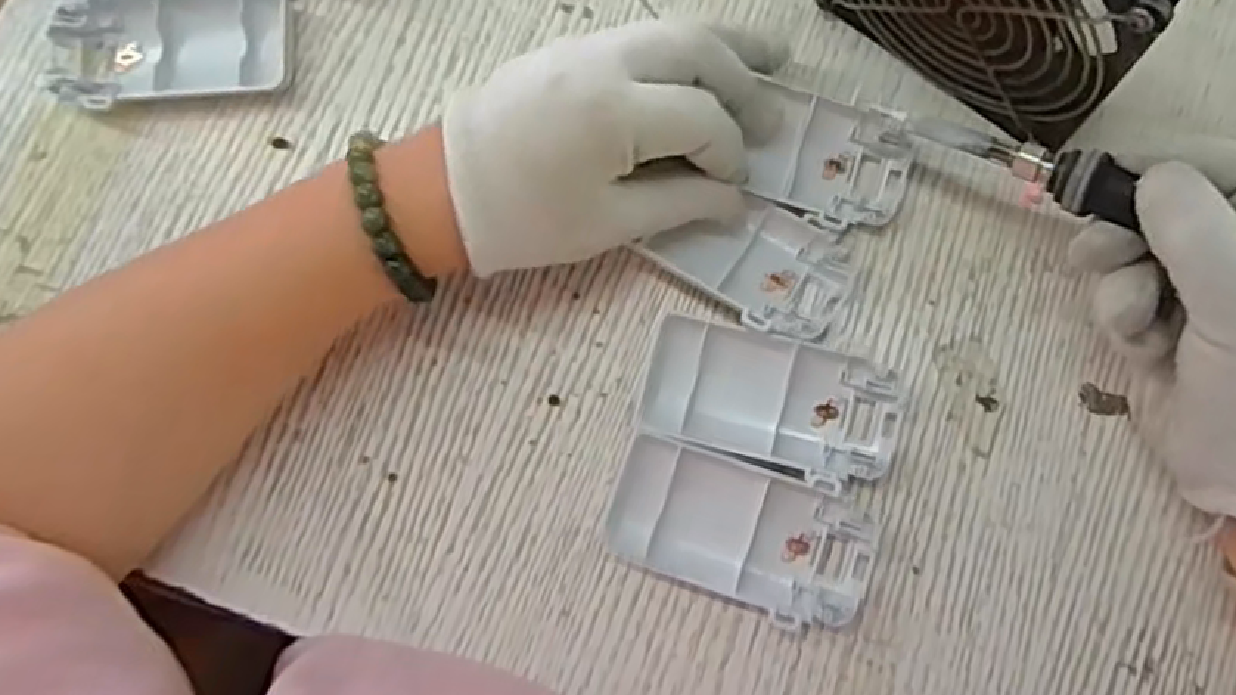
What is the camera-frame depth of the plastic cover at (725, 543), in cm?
34.8
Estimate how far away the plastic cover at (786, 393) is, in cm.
35.9
